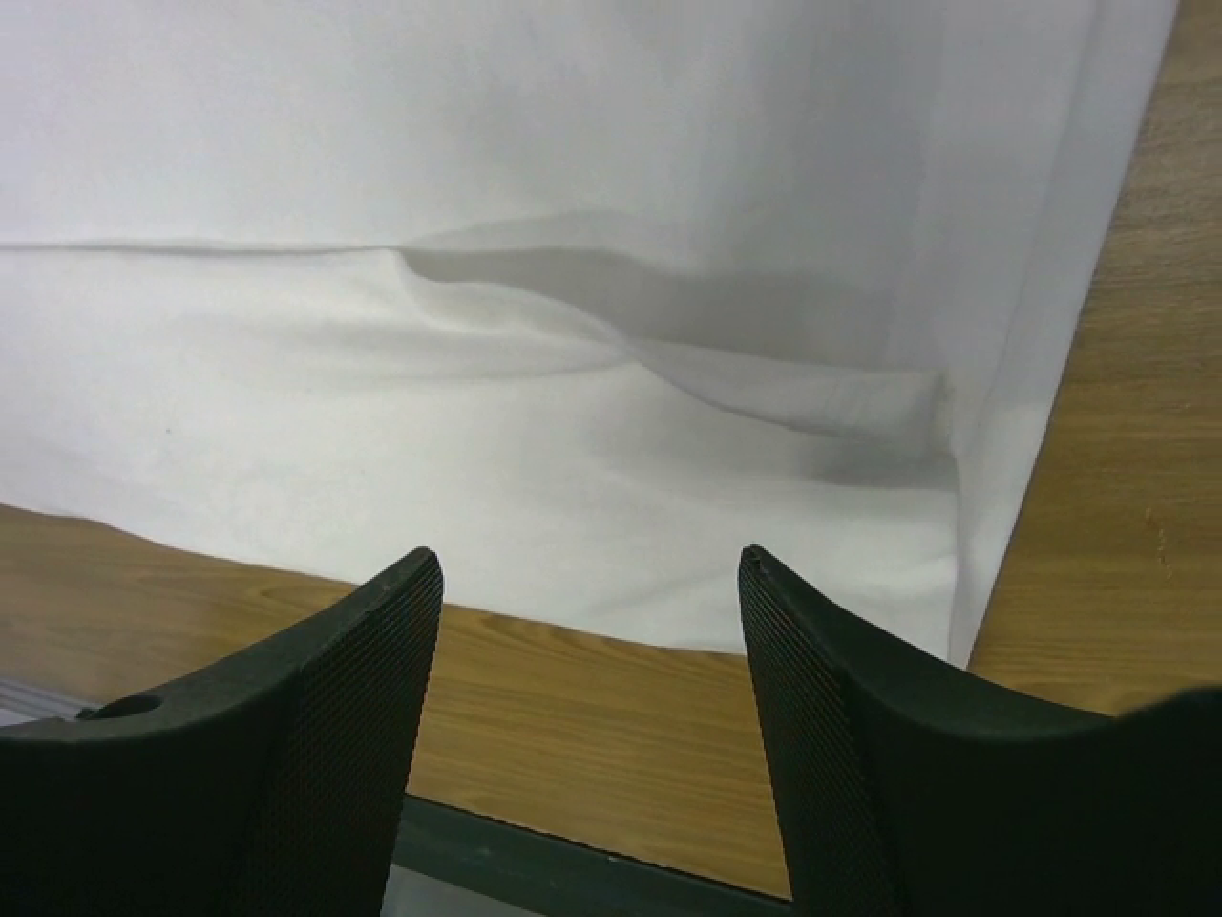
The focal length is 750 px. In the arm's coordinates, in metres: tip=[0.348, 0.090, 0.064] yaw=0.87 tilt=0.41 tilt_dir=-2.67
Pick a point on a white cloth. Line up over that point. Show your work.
White cloth: at (592, 297)
Where the gripper would land: (667, 413)
Error right in the picture: about -0.019 m
Error up in the picture: about 0.029 m
Picture right, in the arm's axes = (cos(yaw), sin(yaw)) = (cos(0.87), sin(0.87)) = (0.645, 0.764)
Picture up, in the arm's axes = (-sin(yaw), cos(yaw)) = (-0.764, 0.645)
Move = error right * picture right + error up * picture up = -0.019 * (0.645, 0.764) + 0.029 * (-0.764, 0.645) = (-0.034, 0.004) m
New position = tip + move = (0.348, 0.090) + (-0.034, 0.004) = (0.314, 0.094) m
Length of the move = sqrt((-0.034)^2 + 0.004^2) = 0.034 m
Lined up to begin with (within 0.02 m)? 0.034 >= 0.02, so no
